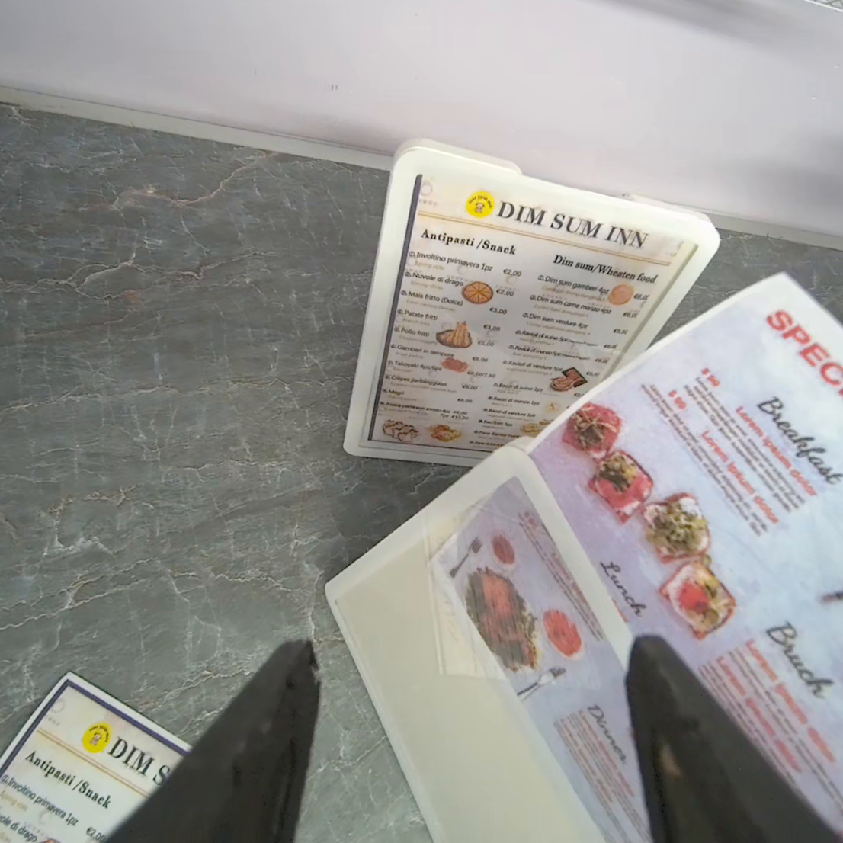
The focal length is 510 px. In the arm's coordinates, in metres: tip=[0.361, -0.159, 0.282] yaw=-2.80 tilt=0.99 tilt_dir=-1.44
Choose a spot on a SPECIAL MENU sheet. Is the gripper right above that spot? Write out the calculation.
SPECIAL MENU sheet: at (793, 522)
Where the gripper would land: (332, 669)
Offset right in the image ≈ 0.108 m
Offset up in the image ≈ 0.036 m
Image right, in the arm's axes = (cos(yaw), sin(yaw)) = (cos(-2.80), sin(-2.80)) = (-0.942, -0.335)
Image up, in the arm's axes = (-sin(yaw), cos(yaw)) = (0.335, -0.942)
Move = offset right * image right + offset up * image up = 0.108 * (-0.942, -0.335) + 0.036 * (0.335, -0.942) = (-0.090, -0.070) m
New position = tip + move = (0.361, -0.159) + (-0.090, -0.070) = (0.271, -0.229) m
Length of the move = sqrt((-0.090)^2 + (-0.070)^2) = 0.114 m
Lined up (within 0.02 m)? 0.114 >= 0.02, so no
